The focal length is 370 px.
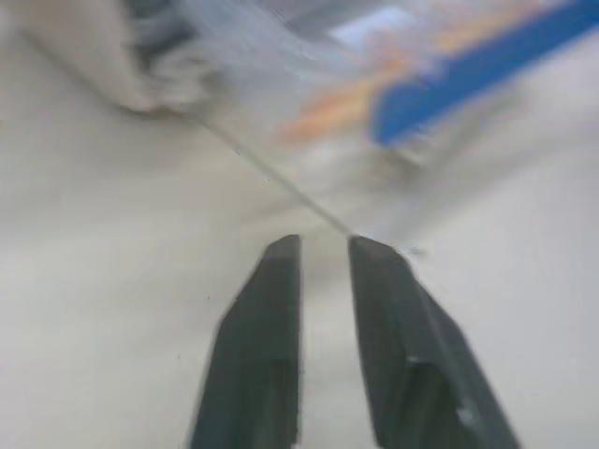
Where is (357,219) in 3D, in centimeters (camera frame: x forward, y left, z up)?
(18.9, -3.0, 0.3)

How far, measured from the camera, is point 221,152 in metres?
0.215

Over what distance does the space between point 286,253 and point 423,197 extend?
133 mm

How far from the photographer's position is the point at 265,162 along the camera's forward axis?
209 mm

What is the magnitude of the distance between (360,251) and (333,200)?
115 mm

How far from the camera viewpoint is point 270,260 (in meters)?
0.079

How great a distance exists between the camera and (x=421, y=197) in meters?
0.193

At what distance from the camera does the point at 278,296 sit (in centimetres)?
6.8

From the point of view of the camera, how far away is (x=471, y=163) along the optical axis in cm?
20.1

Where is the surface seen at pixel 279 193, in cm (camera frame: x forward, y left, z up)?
(20.1, 1.1, 1.8)

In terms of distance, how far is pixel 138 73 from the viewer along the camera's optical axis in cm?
18.5

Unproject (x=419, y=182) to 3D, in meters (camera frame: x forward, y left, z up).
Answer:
(0.197, -0.064, 0.023)

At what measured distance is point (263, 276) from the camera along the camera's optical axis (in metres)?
0.074

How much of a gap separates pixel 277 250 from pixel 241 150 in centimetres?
14.3

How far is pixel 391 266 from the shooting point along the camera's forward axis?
0.248 ft
